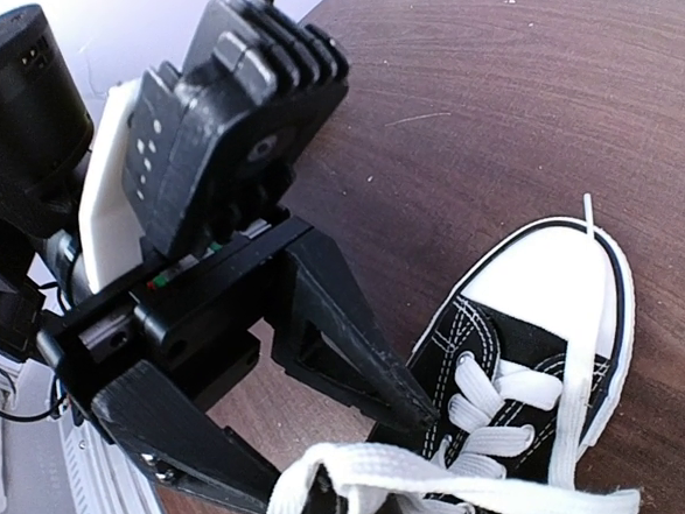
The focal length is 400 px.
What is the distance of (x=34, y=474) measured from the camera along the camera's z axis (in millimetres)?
352

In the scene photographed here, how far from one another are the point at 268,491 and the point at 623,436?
143 mm

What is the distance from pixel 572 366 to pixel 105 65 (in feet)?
2.061

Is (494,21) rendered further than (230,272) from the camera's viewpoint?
Yes

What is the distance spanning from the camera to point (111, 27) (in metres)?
0.434

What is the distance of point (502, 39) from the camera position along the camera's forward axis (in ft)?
0.923

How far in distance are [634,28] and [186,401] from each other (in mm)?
360

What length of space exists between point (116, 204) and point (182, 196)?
3.6 cm

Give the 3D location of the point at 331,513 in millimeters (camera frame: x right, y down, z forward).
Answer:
(-2, 48, 64)

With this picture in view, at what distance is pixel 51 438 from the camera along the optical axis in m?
0.359

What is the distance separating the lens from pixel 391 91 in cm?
32.1

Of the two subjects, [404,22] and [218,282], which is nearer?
[218,282]

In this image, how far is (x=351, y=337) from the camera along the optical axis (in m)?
0.128

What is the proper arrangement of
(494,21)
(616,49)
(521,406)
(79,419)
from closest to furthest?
(521,406)
(616,49)
(494,21)
(79,419)

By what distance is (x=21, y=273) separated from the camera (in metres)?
0.159

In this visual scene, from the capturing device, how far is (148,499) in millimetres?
243

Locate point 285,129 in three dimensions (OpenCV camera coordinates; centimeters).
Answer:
(-1.1, -2.4, 7.2)

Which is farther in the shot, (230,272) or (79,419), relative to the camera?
(79,419)

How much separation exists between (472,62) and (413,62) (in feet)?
0.201

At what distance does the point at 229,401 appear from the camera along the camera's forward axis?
24.9 cm

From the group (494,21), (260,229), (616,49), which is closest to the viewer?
(260,229)

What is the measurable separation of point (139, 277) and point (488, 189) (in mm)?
192

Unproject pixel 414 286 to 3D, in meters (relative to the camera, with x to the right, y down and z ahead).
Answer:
(0.041, 0.016, 0.220)
